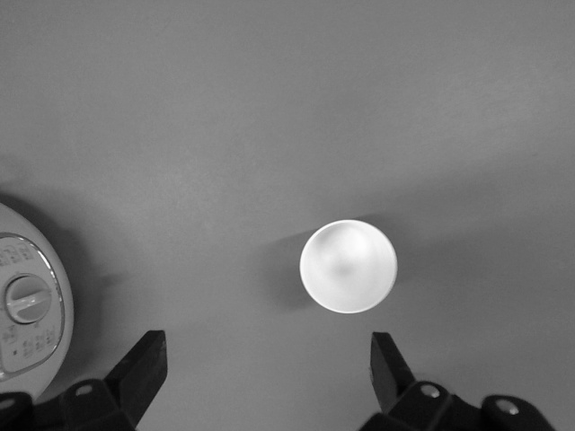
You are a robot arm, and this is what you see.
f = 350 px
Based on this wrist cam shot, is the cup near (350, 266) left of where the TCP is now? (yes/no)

no

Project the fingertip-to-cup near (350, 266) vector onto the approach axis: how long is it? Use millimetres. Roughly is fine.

roughly 192 mm

